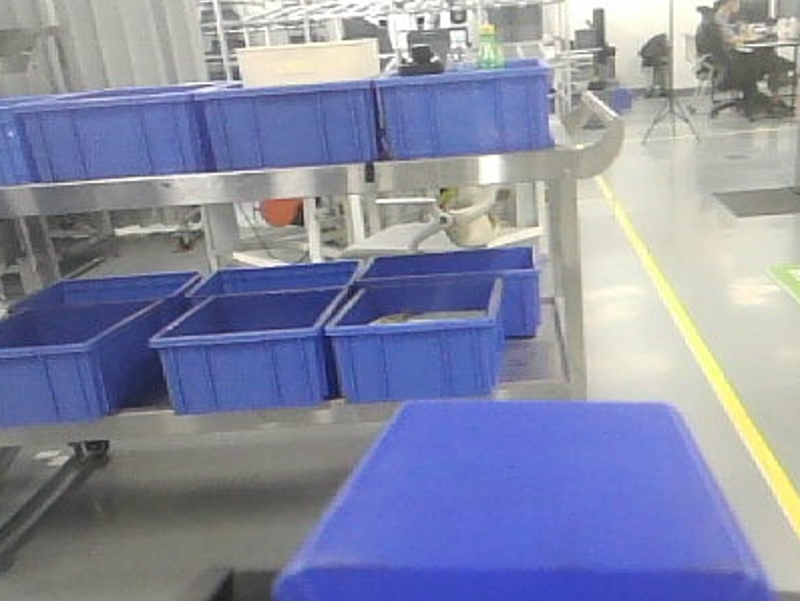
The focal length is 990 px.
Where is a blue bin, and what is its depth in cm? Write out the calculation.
Position in the image: (238, 350)
Edge pixels: (160, 359), (325, 346)
Size in pixels = sqrt((325 - 160)^2 + (359 - 346)^2) = 166 px
Physical size: about 33.5 cm
Distance from the camera = focal length * physical size / size in pixels = 990 * 33.5 / 166 = 199.8 cm
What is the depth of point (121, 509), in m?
2.61
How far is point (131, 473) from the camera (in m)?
2.82
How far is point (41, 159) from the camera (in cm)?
203.4
